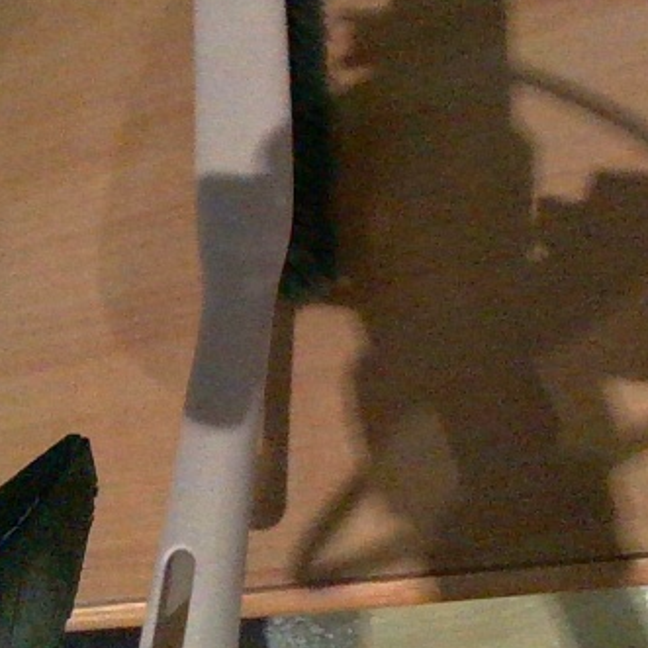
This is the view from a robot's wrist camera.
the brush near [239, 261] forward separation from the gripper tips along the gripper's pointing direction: 17 cm
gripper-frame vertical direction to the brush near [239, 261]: down
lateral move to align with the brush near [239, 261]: left by 4 cm
